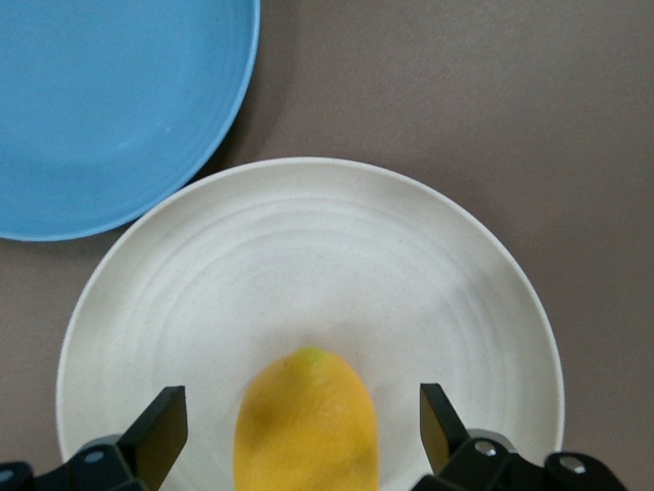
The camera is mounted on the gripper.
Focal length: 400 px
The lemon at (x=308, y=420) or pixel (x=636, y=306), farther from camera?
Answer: pixel (x=636, y=306)
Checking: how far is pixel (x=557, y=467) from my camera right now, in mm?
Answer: 95 millimetres
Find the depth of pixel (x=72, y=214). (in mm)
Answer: 175 millimetres
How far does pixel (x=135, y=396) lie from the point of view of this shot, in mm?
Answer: 191 millimetres
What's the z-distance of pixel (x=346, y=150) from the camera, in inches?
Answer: 7.6 inches
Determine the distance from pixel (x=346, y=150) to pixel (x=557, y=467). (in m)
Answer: 0.147 metres
